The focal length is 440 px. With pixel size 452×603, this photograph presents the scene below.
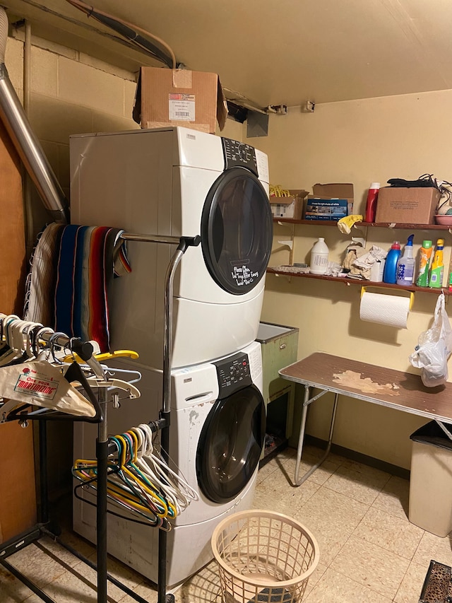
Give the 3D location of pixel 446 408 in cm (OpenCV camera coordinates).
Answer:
(108, 52, 216)

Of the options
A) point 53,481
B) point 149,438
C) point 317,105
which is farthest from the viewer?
point 317,105

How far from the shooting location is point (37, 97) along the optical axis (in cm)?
199

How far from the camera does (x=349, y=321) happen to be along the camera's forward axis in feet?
9.34

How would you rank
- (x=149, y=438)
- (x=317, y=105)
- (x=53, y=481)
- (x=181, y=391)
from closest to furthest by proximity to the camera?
1. (x=149, y=438)
2. (x=181, y=391)
3. (x=53, y=481)
4. (x=317, y=105)

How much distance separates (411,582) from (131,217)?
77.6 inches

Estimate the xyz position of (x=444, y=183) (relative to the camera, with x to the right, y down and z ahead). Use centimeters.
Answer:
(117, -63, 235)

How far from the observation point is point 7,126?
68.6 inches

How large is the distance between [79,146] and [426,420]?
242cm

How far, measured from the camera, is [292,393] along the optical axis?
2943mm

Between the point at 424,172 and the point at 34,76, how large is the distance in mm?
2063

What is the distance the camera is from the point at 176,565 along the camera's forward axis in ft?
5.86

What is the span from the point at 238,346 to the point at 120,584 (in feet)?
3.49

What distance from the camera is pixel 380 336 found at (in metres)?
2.73

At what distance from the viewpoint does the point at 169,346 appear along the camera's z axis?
146cm

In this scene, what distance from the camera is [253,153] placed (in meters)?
1.89

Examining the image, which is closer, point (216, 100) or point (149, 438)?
point (149, 438)

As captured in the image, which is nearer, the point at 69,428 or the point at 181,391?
the point at 181,391

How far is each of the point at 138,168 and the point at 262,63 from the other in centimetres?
98

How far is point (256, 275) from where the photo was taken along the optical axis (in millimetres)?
1965

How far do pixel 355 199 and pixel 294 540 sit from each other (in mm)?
1969

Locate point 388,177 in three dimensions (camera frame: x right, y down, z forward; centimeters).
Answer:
(96, -73, 262)

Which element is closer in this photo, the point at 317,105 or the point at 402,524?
the point at 402,524
